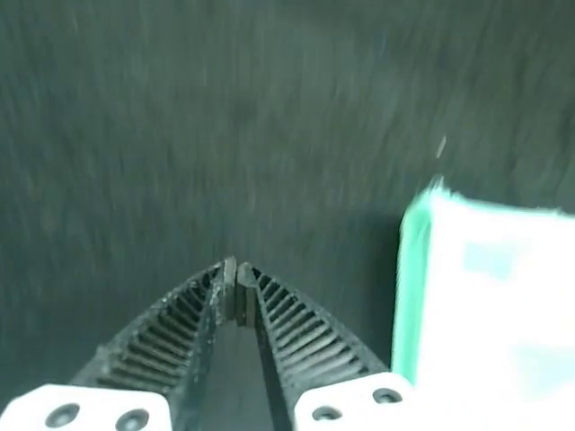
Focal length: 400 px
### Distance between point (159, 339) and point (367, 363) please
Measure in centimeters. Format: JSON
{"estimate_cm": 4.7}

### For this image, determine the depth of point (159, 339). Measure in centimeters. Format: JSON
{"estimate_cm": 9.4}

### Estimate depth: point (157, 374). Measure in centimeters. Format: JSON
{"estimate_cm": 8.6}

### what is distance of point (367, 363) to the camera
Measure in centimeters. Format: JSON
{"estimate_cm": 8.8}

